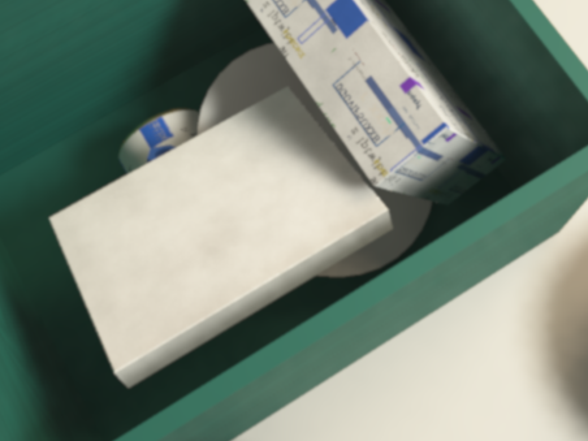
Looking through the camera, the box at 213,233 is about 21.6 inches away.
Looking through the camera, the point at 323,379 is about 25.3 inches away.
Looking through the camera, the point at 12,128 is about 26.6 inches away.
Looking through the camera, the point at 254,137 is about 23.2 inches away.
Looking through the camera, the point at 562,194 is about 19.3 inches away.
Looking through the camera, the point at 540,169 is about 23.7 inches away.
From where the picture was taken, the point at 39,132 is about 27.6 inches away.
